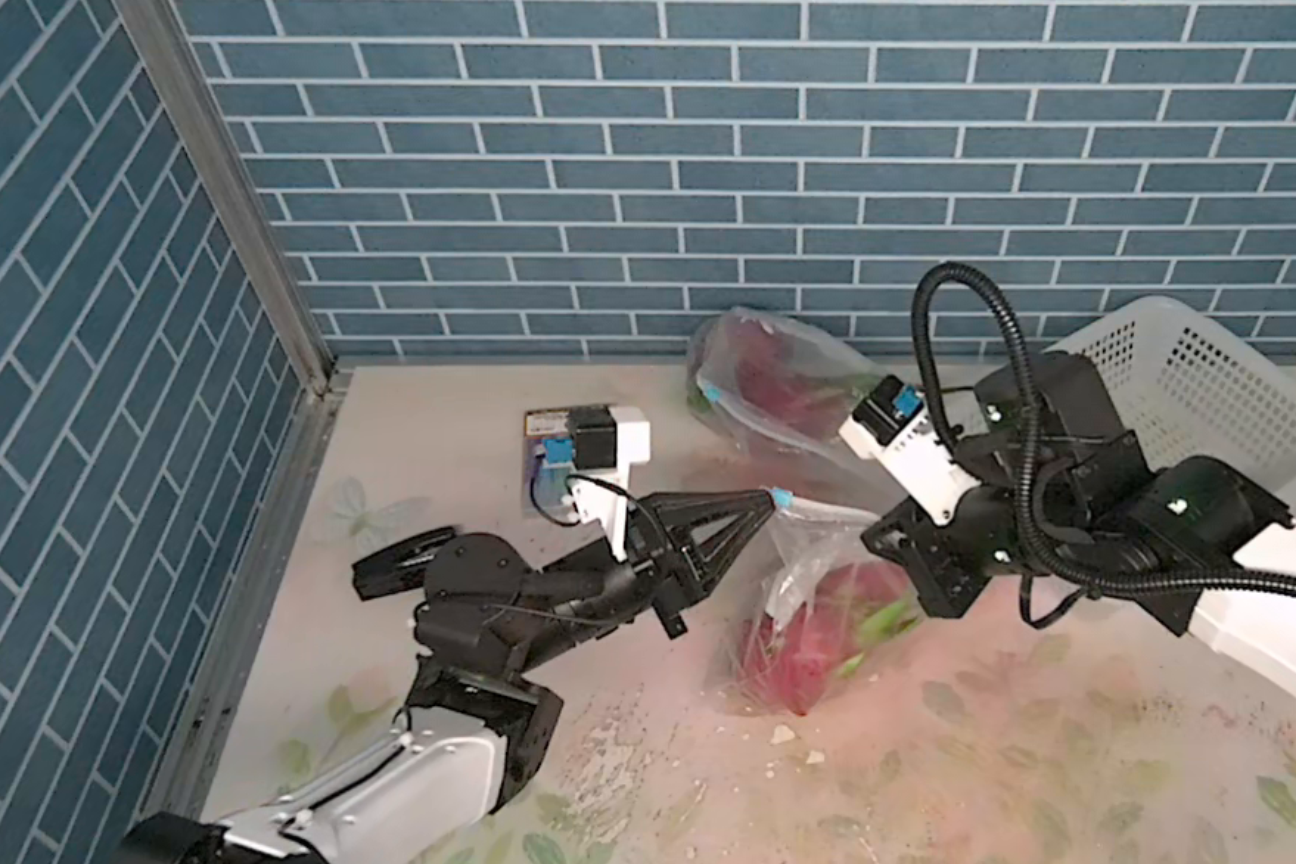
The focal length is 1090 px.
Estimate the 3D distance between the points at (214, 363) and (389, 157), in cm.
26.5
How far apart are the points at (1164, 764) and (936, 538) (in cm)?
40.8
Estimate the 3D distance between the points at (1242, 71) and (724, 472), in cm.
62.8
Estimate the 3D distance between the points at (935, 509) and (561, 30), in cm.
58.3
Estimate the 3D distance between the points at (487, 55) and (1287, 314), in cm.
89.8
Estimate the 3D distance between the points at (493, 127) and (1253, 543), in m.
0.809
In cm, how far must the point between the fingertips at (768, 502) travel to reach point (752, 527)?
2.0
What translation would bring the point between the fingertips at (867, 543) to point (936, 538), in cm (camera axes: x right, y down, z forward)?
3.6, -1.0, -9.6
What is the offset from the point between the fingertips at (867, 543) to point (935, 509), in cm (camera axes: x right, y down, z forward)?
3.5, -2.9, -9.8
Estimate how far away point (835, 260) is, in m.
1.157
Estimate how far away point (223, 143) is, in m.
1.032
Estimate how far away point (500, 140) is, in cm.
104.9
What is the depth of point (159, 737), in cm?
98.0
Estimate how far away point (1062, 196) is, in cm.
110.7
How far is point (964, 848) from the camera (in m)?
0.888
